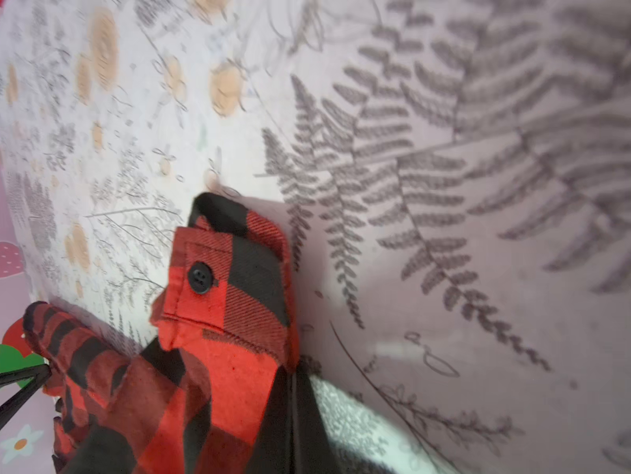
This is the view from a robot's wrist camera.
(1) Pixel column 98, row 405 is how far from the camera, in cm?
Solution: 20.9 centimeters.
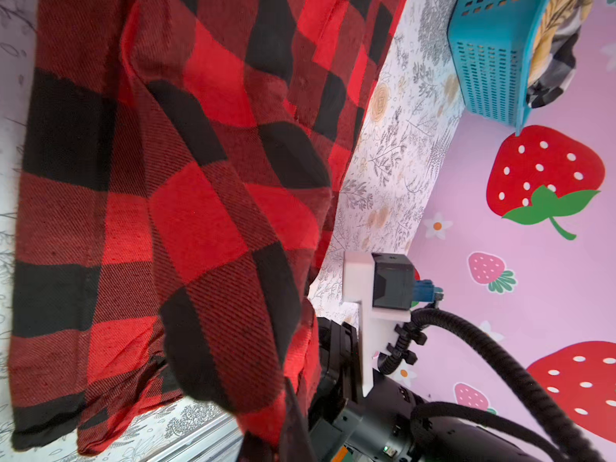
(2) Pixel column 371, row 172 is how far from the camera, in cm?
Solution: 36.8 centimeters.
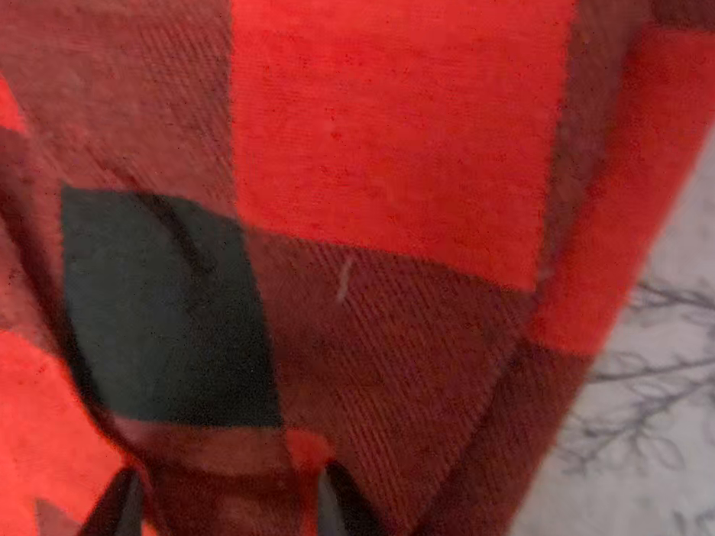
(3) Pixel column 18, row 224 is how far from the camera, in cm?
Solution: 9.0 centimeters.
